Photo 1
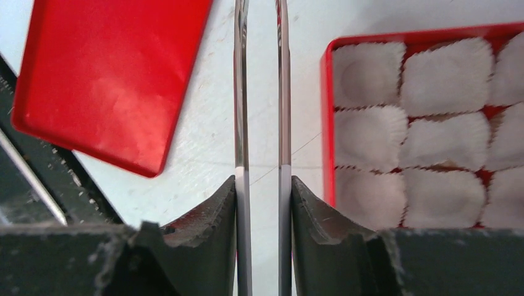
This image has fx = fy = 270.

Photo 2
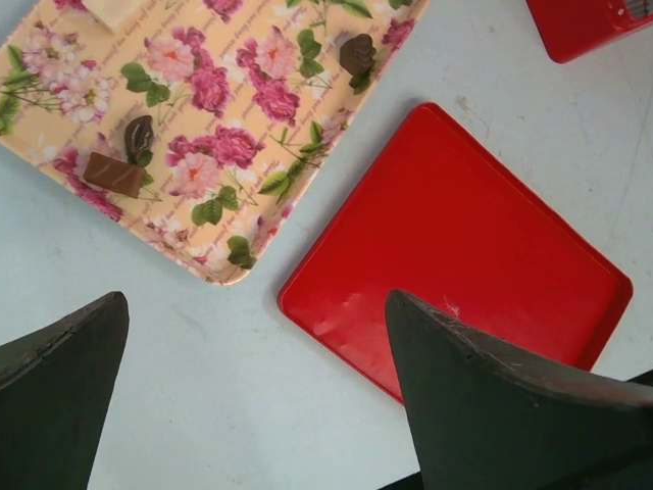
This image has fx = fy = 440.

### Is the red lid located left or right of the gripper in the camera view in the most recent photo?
right

